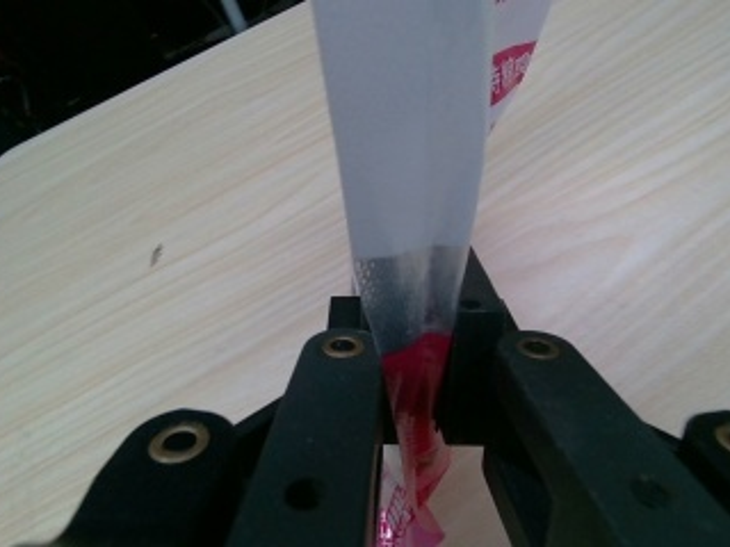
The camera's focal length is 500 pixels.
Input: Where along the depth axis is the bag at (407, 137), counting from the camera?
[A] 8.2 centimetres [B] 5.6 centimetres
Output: [B] 5.6 centimetres
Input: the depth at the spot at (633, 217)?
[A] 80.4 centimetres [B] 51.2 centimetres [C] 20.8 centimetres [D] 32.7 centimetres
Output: [C] 20.8 centimetres
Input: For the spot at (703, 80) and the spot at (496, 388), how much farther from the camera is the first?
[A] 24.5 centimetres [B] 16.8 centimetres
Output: [B] 16.8 centimetres
